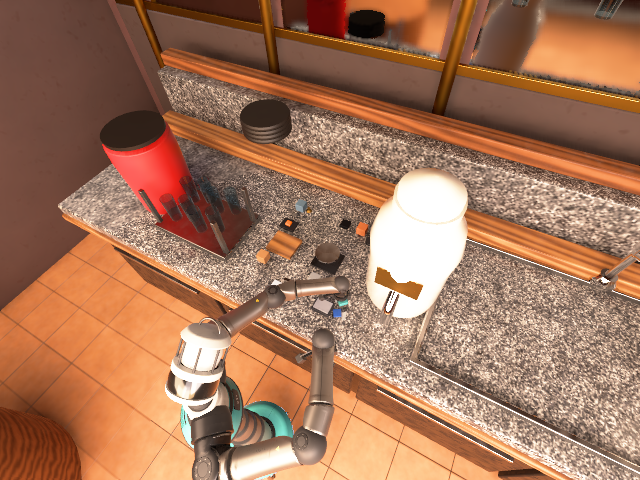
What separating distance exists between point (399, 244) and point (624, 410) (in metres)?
1.096

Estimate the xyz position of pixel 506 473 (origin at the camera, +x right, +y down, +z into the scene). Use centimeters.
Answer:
(100.2, 125.5, 179.1)

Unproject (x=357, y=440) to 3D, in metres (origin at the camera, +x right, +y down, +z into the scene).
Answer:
(0.232, 1.241, 2.062)

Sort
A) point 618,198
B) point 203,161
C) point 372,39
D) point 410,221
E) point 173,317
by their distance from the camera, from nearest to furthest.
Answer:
1. point 410,221
2. point 618,198
3. point 372,39
4. point 203,161
5. point 173,317

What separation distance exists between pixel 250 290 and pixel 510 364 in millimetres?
1185

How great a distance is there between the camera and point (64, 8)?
232.7cm

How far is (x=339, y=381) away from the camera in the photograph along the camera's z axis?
79.59 inches

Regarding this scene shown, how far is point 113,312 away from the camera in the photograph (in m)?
2.631

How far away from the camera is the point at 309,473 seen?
1.970 m

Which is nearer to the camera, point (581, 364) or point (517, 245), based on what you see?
point (581, 364)

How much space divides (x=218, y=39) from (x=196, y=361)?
7.325ft

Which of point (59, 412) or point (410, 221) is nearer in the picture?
point (410, 221)

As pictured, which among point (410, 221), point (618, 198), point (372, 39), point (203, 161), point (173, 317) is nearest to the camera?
point (410, 221)

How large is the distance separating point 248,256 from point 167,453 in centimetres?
138.9

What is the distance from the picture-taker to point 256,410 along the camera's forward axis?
5.972 feet

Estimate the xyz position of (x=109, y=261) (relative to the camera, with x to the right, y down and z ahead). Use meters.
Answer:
(-1.847, 0.189, 2.923)

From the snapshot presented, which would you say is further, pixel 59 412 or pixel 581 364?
pixel 59 412

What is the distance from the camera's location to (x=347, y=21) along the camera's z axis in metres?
1.807

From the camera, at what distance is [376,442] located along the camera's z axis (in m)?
2.052

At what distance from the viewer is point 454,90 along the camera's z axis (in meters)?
1.773

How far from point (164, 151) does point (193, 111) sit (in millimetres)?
817

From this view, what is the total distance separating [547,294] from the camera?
1.560 meters

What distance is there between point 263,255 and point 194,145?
44.43 inches
